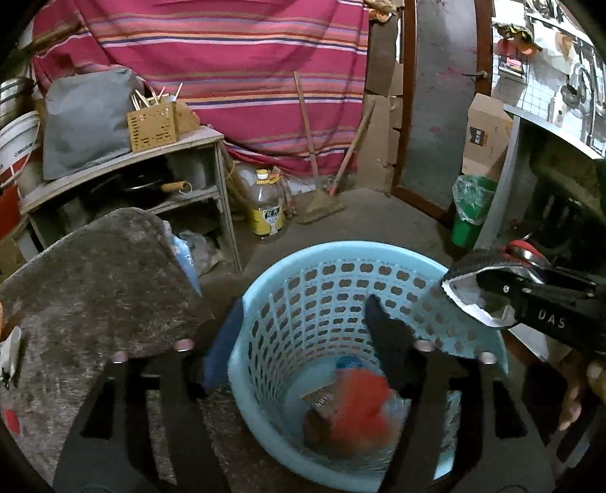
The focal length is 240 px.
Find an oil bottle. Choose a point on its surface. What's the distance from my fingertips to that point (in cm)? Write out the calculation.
Where the fingertips would meet: pixel (302, 303), depth ≈ 13.1 cm
Oil bottle: pixel (268, 211), depth ≈ 103.0 cm
Ahead = object depth − fingertip depth = 103.0 − 13.1 = 89.9 cm
Right of the fingertips ≈ -15.4 cm
Down from the fingertips ≈ -17.0 cm
Total distance = √(ahead² + right² + down²) = √(89.9² + (-15.4)² + (-17.0)²) = 92.8 cm
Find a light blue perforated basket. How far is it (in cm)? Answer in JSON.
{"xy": [303, 308], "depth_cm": 27.9}
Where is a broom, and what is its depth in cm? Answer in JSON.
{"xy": [322, 206], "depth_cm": 132.2}
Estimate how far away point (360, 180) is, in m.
1.62
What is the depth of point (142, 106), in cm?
51.2
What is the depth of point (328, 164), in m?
1.41
